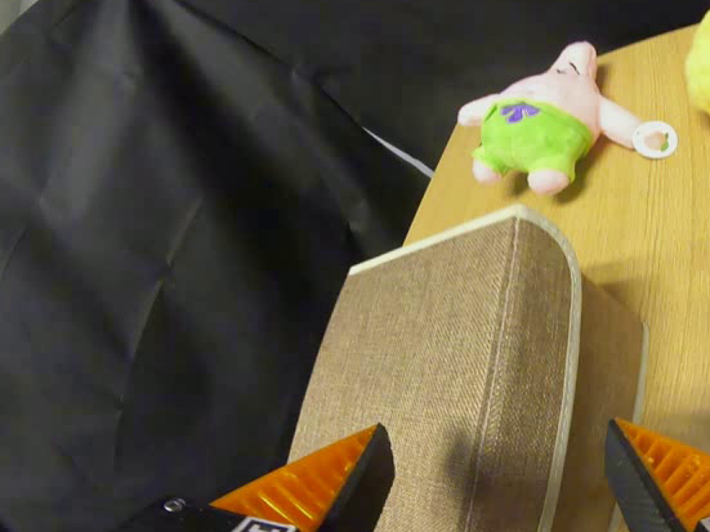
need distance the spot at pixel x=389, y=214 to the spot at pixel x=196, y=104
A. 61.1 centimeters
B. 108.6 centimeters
A
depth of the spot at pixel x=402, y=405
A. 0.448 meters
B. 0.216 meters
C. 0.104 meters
B
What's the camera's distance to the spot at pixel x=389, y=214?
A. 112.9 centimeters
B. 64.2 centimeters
A
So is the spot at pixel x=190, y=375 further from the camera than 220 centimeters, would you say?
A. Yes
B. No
B
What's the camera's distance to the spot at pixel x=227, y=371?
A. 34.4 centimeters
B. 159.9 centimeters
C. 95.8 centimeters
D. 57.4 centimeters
C
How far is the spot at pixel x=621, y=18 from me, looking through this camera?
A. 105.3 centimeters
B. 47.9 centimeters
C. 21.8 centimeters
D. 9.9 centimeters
B
